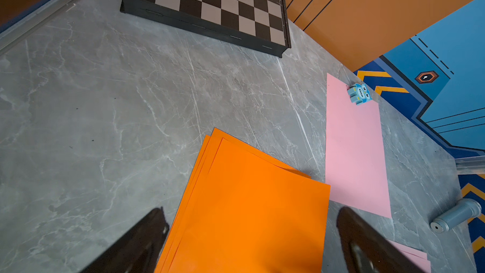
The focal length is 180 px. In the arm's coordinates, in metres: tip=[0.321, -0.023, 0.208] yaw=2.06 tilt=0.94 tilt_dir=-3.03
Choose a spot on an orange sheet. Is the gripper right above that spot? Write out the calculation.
Orange sheet: at (255, 227)
Spot straight below the gripper: (190, 202)
Offset right in the image ≈ 0.102 m
Offset up in the image ≈ -0.035 m
Image right, in the arm's axes = (cos(yaw), sin(yaw)) = (cos(2.06), sin(2.06)) = (-0.470, 0.883)
Image up, in the arm's axes = (-sin(yaw), cos(yaw)) = (-0.883, -0.470)
Move = offset right × image right + offset up × image up = 0.102 × (-0.470, 0.883) + (-0.035) × (-0.883, -0.470) = (-0.017, 0.107) m
Goal = tip + move = (0.321, -0.023) + (-0.017, 0.107) = (0.304, 0.084) m
Length of the move = √((-0.017)² + 0.107²) = 0.108 m
Lined up (within 0.02 m)? 0.108 ≥ 0.02, so no
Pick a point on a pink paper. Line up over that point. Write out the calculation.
Pink paper: at (356, 174)
Spot straight below the gripper: (190, 202)
Offset right in the image ≈ 0.360 m
Offset up in the image ≈ 0.047 m
Image right, in the arm's axes = (cos(yaw), sin(yaw)) = (cos(2.06), sin(2.06)) = (-0.470, 0.883)
Image up, in the arm's axes = (-sin(yaw), cos(yaw)) = (-0.883, -0.470)
Move = offset right × image right + offset up × image up = 0.360 × (-0.470, 0.883) + 0.047 × (-0.883, -0.470) = (-0.211, 0.296) m
Goal = tip + move = (0.321, -0.023) + (-0.211, 0.296) = (0.110, 0.273) m
Length of the move = √((-0.211)² + 0.296²) = 0.364 m
Lined up before moving (within 0.02 m)? 0.364 ≥ 0.02, so no
